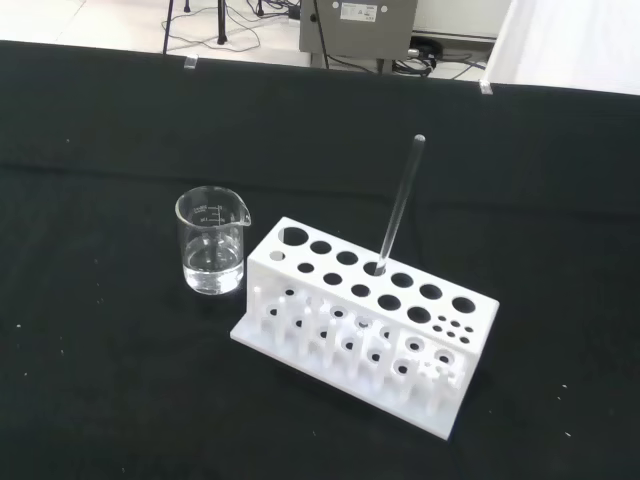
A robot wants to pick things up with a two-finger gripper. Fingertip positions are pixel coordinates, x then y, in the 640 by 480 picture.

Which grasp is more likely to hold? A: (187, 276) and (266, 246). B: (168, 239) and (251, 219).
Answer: B

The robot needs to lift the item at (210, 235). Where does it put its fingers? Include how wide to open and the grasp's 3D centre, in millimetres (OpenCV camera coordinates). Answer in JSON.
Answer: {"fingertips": [[168, 229], [257, 226]], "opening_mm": 90, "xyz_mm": [-113, -14, 630]}

